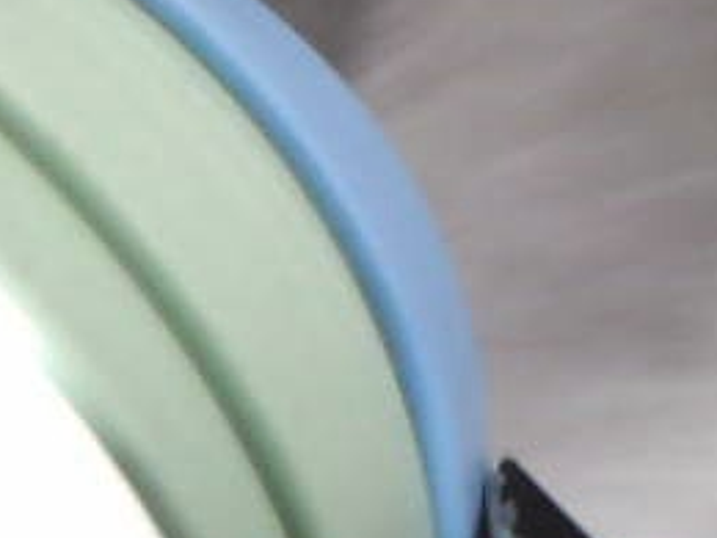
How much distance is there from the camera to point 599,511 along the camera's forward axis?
0.699ft

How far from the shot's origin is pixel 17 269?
0.07 meters

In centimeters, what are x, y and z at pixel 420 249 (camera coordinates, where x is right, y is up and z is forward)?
(0.7, 0.2, 13.5)

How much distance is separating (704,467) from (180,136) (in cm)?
14.1

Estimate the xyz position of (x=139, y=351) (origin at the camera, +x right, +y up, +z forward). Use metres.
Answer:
(-0.014, -0.005, 0.078)

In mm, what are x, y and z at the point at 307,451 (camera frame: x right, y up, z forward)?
(-4, -13, 87)

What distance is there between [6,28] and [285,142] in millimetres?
25

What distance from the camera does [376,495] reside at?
9.6cm

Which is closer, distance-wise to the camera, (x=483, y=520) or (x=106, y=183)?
(x=106, y=183)

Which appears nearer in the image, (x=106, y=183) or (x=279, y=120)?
(x=106, y=183)

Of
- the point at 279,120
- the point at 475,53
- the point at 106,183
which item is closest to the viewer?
the point at 106,183

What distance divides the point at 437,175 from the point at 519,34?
2.7cm

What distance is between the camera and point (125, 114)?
0.290 ft

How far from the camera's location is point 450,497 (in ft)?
0.36

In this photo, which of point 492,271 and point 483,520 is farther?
point 492,271

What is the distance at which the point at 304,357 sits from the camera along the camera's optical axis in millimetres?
91

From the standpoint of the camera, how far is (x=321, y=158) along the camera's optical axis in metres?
0.10

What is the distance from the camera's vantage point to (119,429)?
0.07m

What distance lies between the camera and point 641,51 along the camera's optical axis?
196 millimetres

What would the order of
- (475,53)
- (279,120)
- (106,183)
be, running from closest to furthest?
1. (106,183)
2. (279,120)
3. (475,53)

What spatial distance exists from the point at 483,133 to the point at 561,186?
1.6 cm

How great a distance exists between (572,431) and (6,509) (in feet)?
0.33
